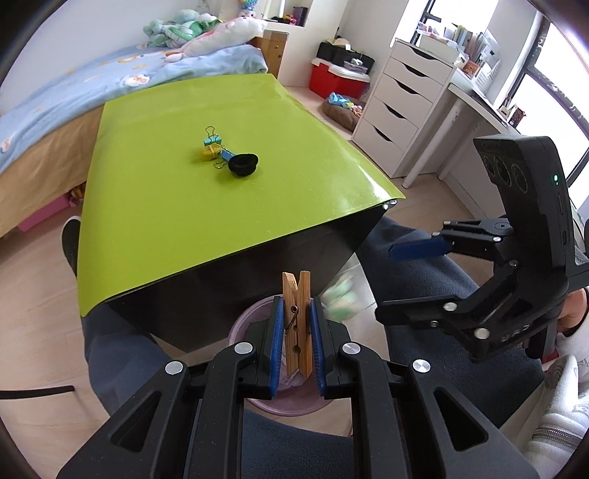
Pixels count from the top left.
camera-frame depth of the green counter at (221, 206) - 0.24 m
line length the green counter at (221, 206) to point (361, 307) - 0.54 m
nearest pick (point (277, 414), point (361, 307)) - point (277, 414)
